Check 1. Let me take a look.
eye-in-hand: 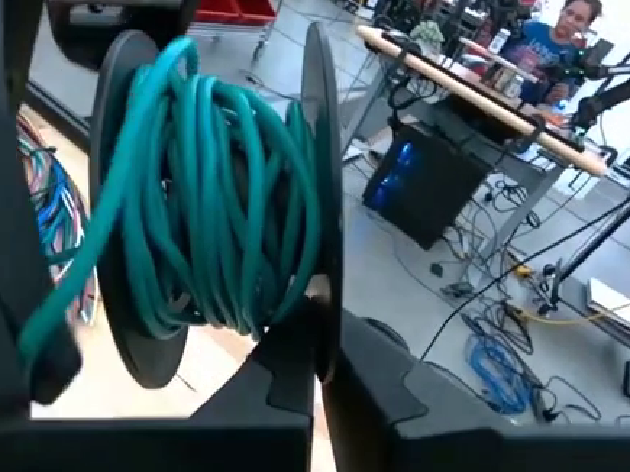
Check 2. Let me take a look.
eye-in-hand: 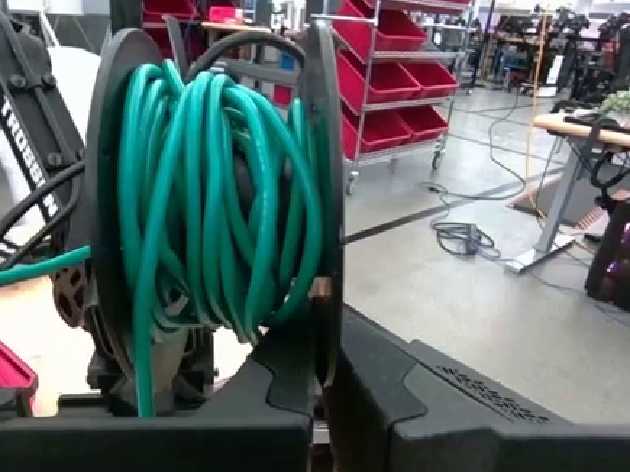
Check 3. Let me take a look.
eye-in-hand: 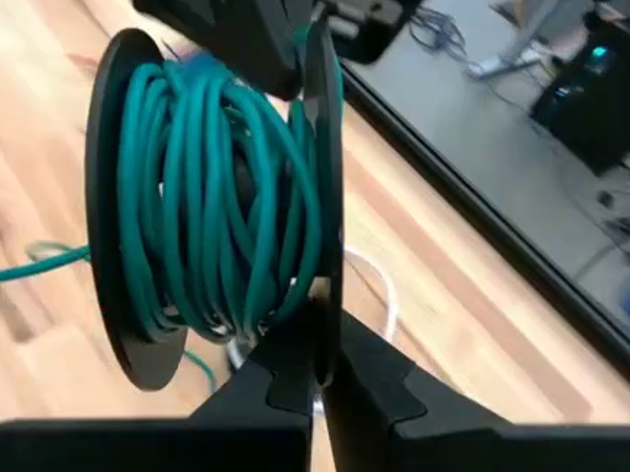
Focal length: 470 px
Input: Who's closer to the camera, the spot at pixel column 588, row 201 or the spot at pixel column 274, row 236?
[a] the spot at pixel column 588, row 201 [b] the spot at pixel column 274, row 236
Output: [b]
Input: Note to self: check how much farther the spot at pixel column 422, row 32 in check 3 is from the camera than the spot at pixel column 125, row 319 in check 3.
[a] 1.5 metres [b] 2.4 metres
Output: [b]
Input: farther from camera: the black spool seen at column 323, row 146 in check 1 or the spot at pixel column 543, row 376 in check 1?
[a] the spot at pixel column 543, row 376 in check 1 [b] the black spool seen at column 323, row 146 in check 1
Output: [a]
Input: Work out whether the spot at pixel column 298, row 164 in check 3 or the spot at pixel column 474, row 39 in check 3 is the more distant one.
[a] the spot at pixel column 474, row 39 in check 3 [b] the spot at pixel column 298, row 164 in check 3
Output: [a]
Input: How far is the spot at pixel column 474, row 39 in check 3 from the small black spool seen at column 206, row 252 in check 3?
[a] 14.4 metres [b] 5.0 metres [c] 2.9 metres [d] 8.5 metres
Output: [c]
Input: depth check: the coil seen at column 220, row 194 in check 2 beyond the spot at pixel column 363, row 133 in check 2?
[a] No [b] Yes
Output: [a]
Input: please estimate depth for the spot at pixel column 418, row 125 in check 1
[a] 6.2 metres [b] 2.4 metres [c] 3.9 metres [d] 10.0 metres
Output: [b]
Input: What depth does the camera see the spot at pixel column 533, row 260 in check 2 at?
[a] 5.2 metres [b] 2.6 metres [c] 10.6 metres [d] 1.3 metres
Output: [b]
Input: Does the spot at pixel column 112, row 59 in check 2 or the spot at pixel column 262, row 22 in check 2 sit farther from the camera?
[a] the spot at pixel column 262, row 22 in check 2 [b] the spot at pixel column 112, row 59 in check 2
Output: [a]
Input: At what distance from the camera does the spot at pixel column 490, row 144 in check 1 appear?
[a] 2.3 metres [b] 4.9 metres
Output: [a]
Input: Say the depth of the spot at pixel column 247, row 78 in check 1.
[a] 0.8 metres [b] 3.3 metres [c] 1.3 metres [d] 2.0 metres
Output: [b]
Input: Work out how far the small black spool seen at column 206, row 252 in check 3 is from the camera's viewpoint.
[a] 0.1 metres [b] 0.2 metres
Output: [a]
